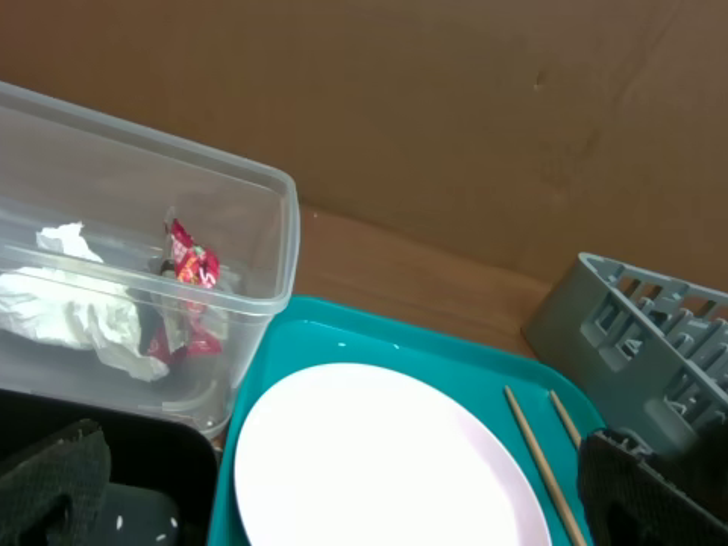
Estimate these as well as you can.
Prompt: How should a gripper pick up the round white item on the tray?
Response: Grip it gently by the rim, keeping it level.

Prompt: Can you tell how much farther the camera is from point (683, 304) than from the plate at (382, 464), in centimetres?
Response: 28.8

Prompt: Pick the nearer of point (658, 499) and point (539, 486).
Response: point (658, 499)

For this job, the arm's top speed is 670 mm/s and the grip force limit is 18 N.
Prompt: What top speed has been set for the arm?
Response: 670 mm/s

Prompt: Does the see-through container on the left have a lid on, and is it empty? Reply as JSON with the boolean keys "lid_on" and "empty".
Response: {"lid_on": false, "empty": false}

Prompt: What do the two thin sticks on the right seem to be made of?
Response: Wood or bamboo

